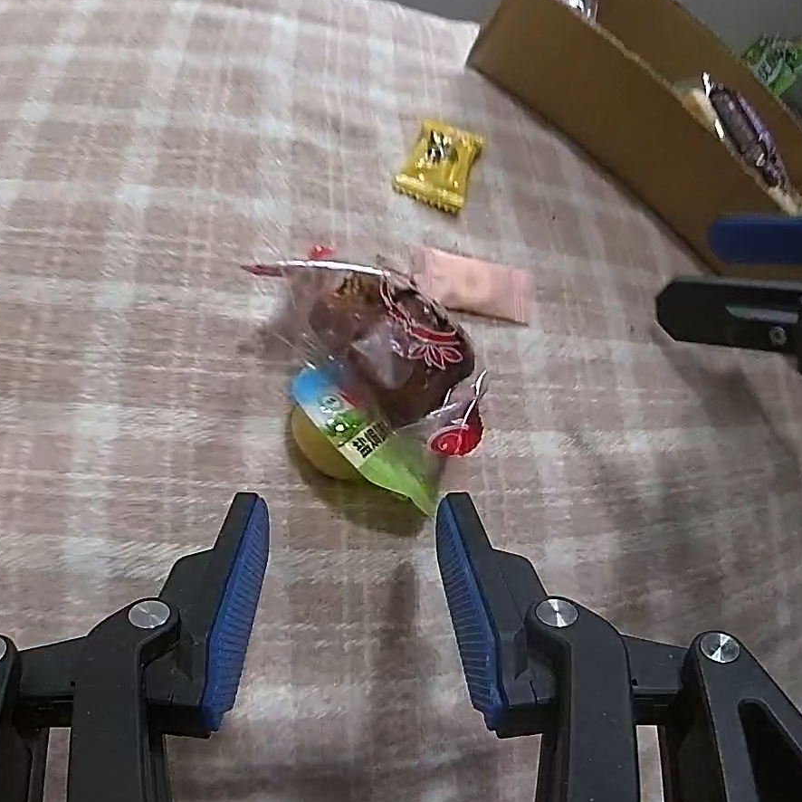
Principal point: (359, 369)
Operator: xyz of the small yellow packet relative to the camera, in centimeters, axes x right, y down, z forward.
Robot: (3.3, -7.6, 20.9)
